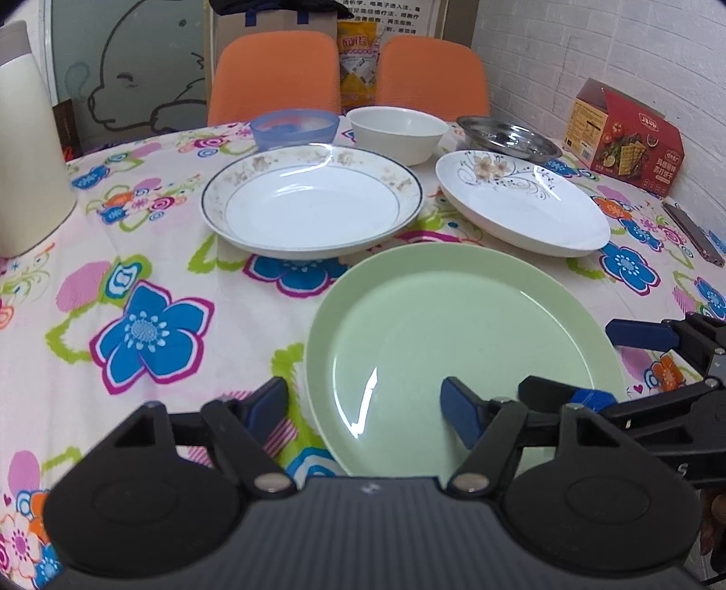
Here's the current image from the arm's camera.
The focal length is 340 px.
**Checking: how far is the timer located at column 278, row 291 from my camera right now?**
no timer in view

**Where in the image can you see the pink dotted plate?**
pink dotted plate not found

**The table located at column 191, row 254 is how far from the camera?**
approximately 22.2 centimetres

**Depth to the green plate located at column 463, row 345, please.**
approximately 18.8 centimetres

